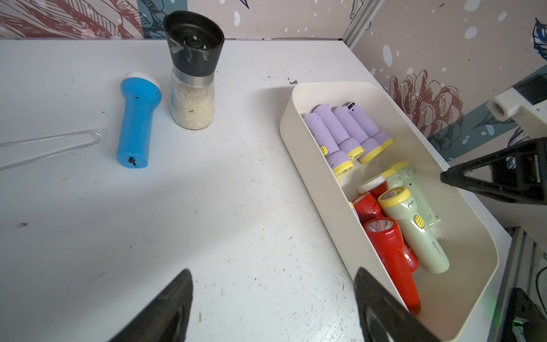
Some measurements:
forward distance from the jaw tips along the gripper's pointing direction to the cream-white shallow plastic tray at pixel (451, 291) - 10.6 cm
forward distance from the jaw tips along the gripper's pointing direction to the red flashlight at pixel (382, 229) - 13.5 cm
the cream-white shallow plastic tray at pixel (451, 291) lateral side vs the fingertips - right
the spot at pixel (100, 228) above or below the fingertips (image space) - above
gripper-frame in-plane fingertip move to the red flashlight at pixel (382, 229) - right 15.1 cm, then down 10.2 cm
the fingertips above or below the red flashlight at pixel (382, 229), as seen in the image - below
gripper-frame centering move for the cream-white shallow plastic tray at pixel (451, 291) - right 25.5 cm, then down 18.3 cm
